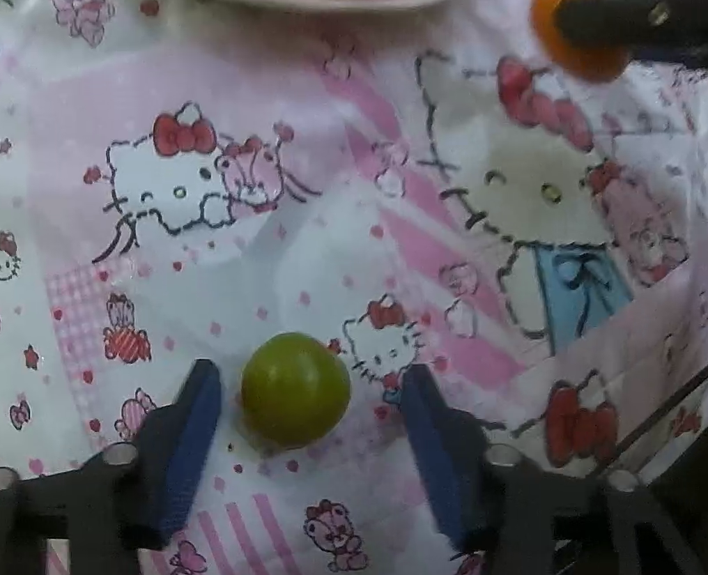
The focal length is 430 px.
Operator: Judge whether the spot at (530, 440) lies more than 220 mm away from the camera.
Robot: No
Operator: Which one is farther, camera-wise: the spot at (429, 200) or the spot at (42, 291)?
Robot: The spot at (429, 200)
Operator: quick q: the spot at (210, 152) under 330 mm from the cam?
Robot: Yes
